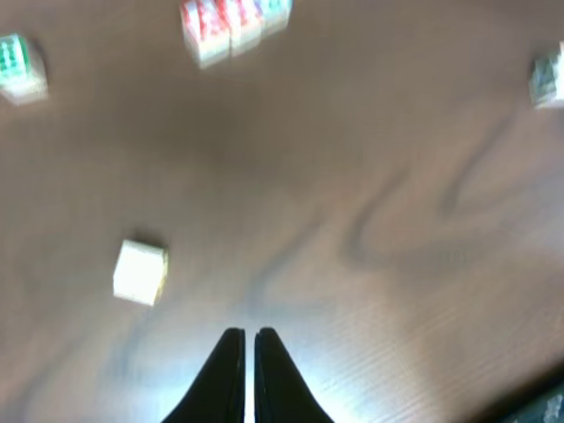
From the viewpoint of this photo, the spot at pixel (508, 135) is 35.6 cm away.
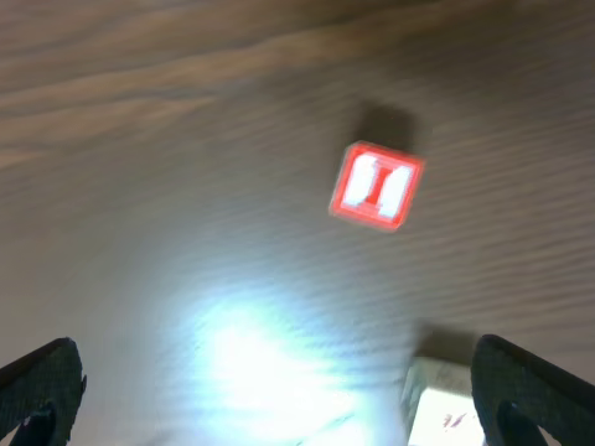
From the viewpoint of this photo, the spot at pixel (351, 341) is 21.3 cm away.
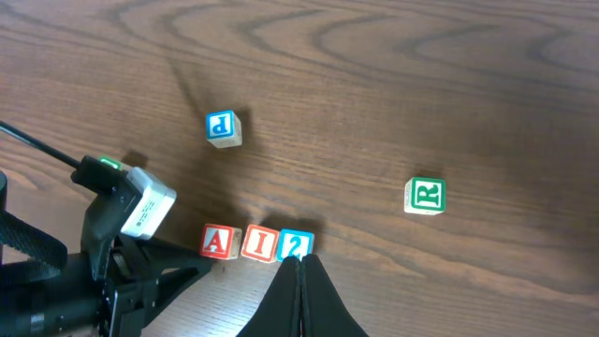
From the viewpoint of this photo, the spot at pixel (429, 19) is 35.5 cm away.
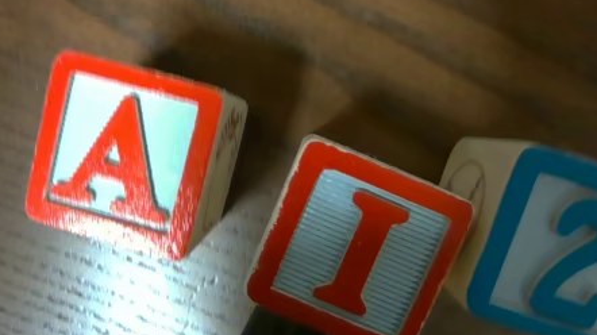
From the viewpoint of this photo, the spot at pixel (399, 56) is 9.9 cm away.
